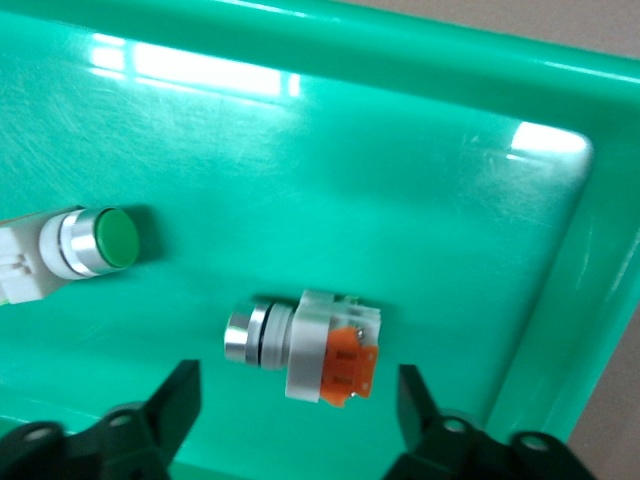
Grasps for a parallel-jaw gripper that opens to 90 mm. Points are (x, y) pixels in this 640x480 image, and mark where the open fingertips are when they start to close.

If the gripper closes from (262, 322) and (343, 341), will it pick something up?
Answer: No

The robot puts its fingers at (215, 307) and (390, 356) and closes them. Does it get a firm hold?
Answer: Yes

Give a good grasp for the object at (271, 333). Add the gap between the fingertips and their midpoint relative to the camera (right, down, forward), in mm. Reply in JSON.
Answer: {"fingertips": [[219, 325], [389, 341]], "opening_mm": 76, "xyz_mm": [-9, 40, 172]}

